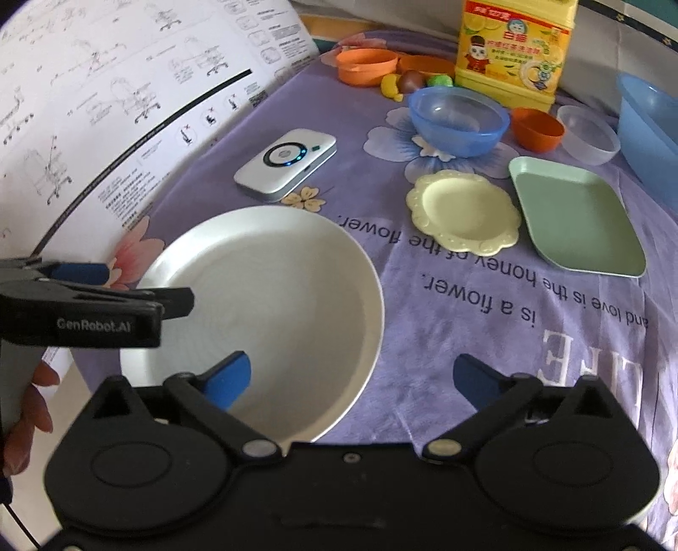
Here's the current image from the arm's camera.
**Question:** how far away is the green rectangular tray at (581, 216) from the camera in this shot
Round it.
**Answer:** Depth: 24 centimeters.

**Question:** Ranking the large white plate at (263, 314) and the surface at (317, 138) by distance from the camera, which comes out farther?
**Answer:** Farther: the surface at (317, 138)

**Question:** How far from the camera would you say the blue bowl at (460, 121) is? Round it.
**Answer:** Its depth is about 32 centimeters.

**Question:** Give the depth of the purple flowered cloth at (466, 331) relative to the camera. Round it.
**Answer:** Roughly 20 centimeters.

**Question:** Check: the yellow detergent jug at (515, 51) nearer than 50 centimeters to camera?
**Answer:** Yes

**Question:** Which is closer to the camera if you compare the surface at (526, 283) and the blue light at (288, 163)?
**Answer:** The surface at (526, 283), by the look of it.

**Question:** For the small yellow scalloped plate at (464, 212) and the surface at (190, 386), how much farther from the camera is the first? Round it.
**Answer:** By about 17 centimeters.

